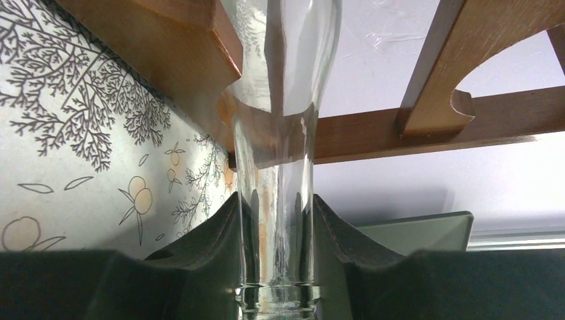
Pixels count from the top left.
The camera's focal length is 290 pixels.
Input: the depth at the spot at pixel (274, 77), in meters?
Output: 0.126 m.
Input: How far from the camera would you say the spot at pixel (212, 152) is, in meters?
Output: 0.185 m.
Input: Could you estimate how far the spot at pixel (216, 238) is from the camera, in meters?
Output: 0.088 m.
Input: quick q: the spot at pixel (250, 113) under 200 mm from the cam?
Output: Yes.
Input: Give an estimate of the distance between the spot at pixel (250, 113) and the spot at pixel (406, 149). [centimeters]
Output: 9.6 cm.
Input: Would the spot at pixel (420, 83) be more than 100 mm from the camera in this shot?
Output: Yes.
